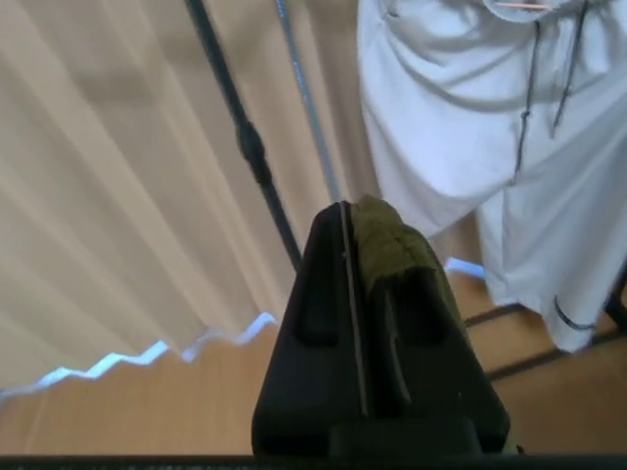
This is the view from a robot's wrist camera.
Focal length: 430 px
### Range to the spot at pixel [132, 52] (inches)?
26.1 inches

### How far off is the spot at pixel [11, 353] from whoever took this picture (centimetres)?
117.8 centimetres

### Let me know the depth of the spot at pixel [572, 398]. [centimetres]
101.5 centimetres

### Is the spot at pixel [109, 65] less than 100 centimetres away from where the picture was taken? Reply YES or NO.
YES

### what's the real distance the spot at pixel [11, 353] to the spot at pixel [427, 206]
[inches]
46.4 inches

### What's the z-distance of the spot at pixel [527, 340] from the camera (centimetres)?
112.6 centimetres

